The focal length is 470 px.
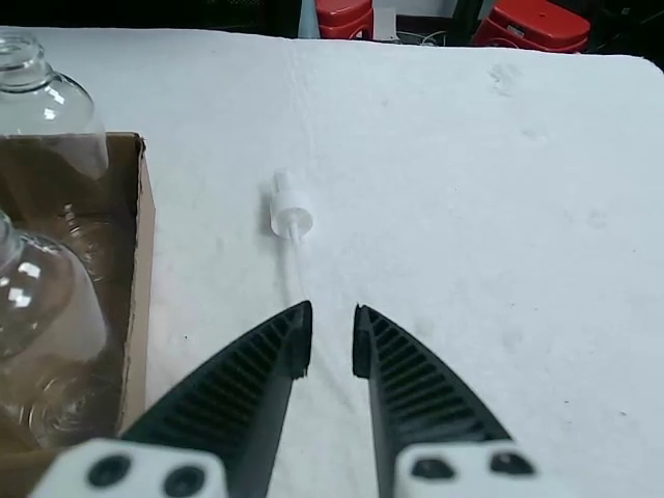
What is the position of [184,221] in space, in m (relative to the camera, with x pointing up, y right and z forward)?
(0.017, -0.093, 0.280)

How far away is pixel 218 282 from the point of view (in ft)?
0.843

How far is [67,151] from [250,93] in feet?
0.644

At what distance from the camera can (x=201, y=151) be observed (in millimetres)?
321

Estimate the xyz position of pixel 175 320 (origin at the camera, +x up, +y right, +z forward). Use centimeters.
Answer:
(-3.6, -8.4, 24.0)

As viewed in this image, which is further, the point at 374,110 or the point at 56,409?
the point at 374,110

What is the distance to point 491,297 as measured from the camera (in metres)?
0.276

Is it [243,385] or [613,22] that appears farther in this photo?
[613,22]

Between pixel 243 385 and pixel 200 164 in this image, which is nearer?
pixel 243 385

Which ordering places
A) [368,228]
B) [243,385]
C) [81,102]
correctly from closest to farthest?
1. [243,385]
2. [81,102]
3. [368,228]

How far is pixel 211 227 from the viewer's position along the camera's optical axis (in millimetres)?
279

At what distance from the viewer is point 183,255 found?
264mm

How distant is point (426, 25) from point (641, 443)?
91.29 inches

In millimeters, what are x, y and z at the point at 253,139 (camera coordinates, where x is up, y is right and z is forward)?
(79, -62, 337)

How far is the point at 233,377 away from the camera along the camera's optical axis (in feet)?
0.339

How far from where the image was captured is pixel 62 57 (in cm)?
37.2

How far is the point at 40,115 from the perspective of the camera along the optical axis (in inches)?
7.08

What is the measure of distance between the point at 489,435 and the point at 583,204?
0.992 ft

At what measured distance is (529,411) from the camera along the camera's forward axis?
23.5 cm

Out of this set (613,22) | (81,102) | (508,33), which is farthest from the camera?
(613,22)

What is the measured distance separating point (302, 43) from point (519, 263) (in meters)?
0.284

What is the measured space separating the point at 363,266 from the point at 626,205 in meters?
0.212

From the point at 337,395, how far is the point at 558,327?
136mm
